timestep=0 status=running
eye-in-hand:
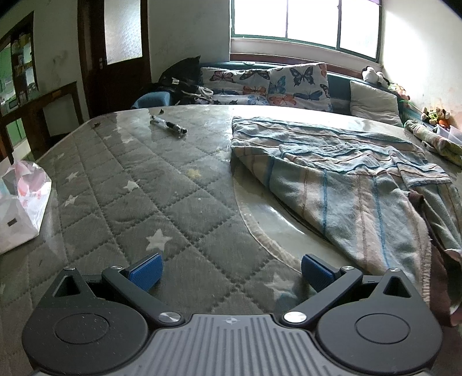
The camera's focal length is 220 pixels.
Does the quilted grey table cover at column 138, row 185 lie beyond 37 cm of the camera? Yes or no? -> No
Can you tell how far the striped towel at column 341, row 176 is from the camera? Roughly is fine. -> 24 cm
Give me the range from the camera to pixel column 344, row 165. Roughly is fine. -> 27 cm
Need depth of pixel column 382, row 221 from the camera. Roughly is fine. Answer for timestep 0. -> 18 cm
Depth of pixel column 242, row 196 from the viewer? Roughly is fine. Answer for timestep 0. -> 22 cm
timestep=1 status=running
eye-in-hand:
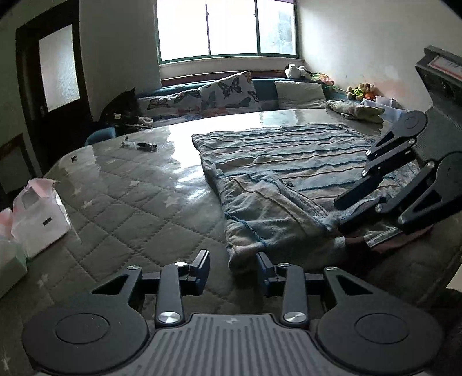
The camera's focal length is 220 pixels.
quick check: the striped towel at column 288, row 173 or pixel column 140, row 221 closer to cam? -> Pixel column 140, row 221
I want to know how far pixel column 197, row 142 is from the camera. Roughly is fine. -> 44 cm
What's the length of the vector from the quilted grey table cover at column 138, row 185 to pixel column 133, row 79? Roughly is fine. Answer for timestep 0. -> 230 cm
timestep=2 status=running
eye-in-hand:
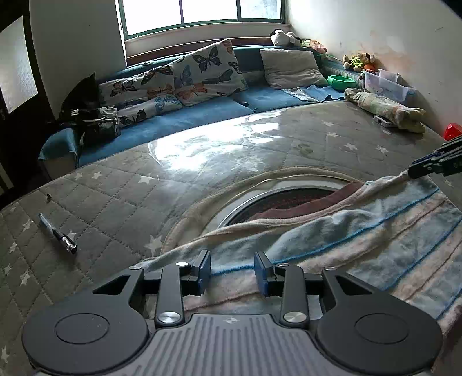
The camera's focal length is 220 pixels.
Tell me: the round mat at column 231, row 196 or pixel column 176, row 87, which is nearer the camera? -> The round mat at column 231, row 196
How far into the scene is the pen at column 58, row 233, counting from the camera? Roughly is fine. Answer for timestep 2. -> 22 cm
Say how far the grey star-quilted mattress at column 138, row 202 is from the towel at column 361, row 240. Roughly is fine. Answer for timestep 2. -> 27 cm
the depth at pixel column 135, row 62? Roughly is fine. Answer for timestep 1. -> 171 cm
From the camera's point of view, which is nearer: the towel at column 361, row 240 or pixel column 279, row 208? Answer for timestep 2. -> The towel at column 361, row 240
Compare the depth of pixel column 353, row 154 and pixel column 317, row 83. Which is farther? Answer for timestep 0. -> Pixel column 317, row 83
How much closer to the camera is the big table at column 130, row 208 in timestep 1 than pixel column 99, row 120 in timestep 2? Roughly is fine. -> 83 cm
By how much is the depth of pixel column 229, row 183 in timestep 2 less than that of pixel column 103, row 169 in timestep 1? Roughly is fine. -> 12 cm
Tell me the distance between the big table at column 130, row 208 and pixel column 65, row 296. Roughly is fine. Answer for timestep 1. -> 15 cm
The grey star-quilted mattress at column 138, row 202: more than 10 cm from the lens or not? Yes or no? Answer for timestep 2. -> Yes
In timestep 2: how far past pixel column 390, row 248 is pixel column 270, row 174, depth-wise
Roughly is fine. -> 11 cm
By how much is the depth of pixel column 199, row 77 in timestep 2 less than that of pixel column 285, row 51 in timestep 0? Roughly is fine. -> 63 cm
